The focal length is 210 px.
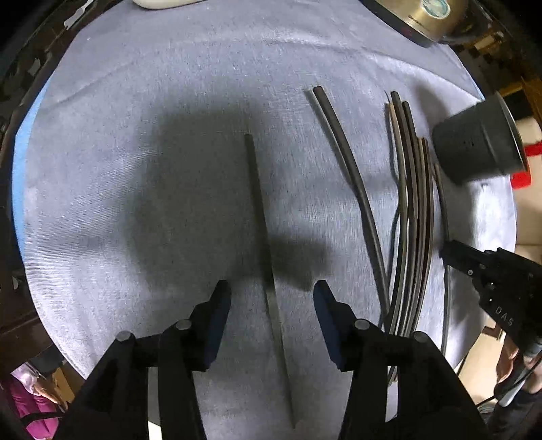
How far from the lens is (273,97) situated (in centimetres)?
12.4

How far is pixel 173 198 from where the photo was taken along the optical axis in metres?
0.12

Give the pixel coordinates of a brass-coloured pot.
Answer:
(436, 17)

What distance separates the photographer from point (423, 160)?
132mm

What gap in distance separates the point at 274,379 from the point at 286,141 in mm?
166

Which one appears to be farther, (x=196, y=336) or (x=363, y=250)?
(x=363, y=250)

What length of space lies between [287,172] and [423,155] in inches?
4.79

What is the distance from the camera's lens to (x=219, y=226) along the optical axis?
11.9 centimetres

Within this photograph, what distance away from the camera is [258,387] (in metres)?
0.12

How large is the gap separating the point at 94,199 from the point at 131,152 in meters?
0.04

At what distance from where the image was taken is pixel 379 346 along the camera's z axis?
63 mm

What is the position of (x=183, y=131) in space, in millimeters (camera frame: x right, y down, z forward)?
(-56, -66, 115)

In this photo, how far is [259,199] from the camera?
0.12 m

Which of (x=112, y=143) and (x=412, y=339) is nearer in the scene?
(x=412, y=339)

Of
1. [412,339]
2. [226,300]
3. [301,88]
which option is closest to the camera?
[412,339]

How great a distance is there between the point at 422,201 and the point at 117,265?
0.23 meters

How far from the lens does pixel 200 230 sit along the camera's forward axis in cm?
11.8

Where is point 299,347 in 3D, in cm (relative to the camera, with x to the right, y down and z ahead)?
(2.1, 8.0, 12.8)
